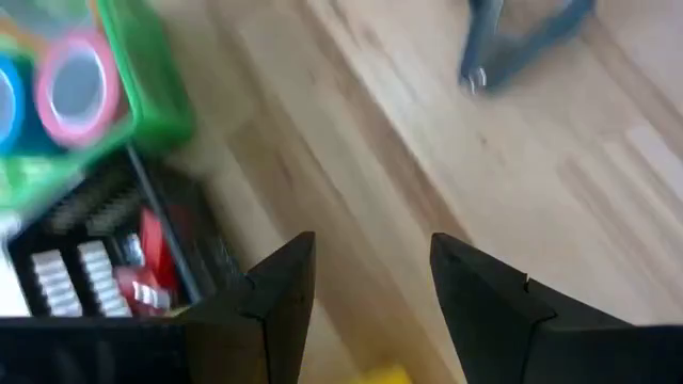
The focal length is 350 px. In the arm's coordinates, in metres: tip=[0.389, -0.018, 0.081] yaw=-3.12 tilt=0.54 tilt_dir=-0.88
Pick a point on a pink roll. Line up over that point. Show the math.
Pink roll: pixel (79, 83)
Spot straight below the gripper: (414, 241)
Offset right in the picture ≈ -0.157 m
Offset up in the picture ≈ 0.080 m
Picture right, in the arm's axes = (cos(yaw), sin(yaw)) = (cos(-3.12), sin(-3.12)) = (-1.000, -0.022)
Picture up, in the arm's axes = (-sin(yaw), cos(yaw)) = (0.022, -1.000)
Move = offset right × picture right + offset up × picture up = -0.157 × (-1.000, -0.022) + 0.080 × (0.022, -1.000) = (0.159, -0.077) m
Target = tip + move = (0.389, -0.018) + (0.159, -0.077) = (0.548, -0.095) m
Distance to move = √(0.159² + (-0.077)²) = 0.177 m
Lined up before moving (within 0.02 m)? 0.177 ≥ 0.02, so no
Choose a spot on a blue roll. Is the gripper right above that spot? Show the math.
Blue roll: pixel (25, 139)
Spot straight below the gripper: (414, 241)
Offset right in the picture ≈ -0.213 m
Offset up in the picture ≈ 0.058 m
Picture right, in the arm's axes = (cos(yaw), sin(yaw)) = (cos(-3.12), sin(-3.12)) = (-1.000, -0.022)
Picture up, in the arm's axes = (-sin(yaw), cos(yaw)) = (0.022, -1.000)
Move = offset right × picture right + offset up × picture up = -0.213 × (-1.000, -0.022) + 0.058 × (0.022, -1.000) = (0.214, -0.053) m
Target = tip + move = (0.389, -0.018) + (0.214, -0.053) = (0.603, -0.071) m
Distance to move = √(0.214² + (-0.053)²) = 0.220 m
Lined up (within 0.02 m)? 0.220 ≥ 0.02, so no
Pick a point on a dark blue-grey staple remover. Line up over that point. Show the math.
Dark blue-grey staple remover: pixel (496, 57)
Spot straight below the gripper: (414, 241)
Offset right in the picture ≈ 0.040 m
Offset up in the picture ≈ 0.082 m
Picture right, in the arm's axes = (cos(yaw), sin(yaw)) = (cos(-3.12), sin(-3.12)) = (-1.000, -0.022)
Picture up, in the arm's axes = (-sin(yaw), cos(yaw)) = (0.022, -1.000)
Move = offset right × picture right + offset up × picture up = 0.040 × (-1.000, -0.022) + 0.082 × (0.022, -1.000) = (-0.038, -0.083) m
Target = tip + move = (0.389, -0.018) + (-0.038, -0.083) = (0.351, -0.101) m
Distance to move = √((-0.038)² + (-0.083)²) = 0.091 m
Lined up before moving (within 0.02 m)? 0.091 ≥ 0.02, so no
